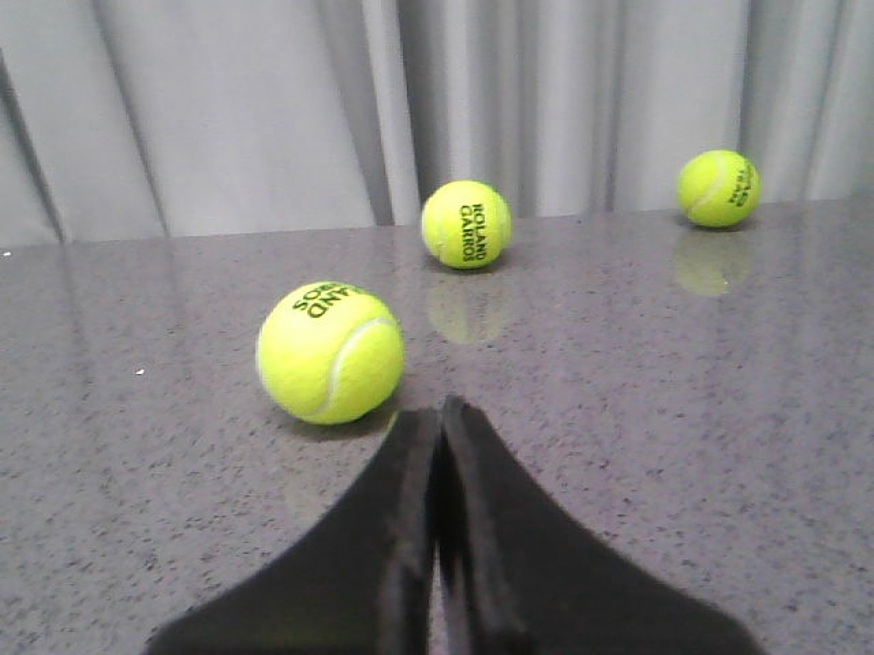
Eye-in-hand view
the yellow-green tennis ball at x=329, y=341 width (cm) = 7
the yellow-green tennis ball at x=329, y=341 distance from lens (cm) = 29
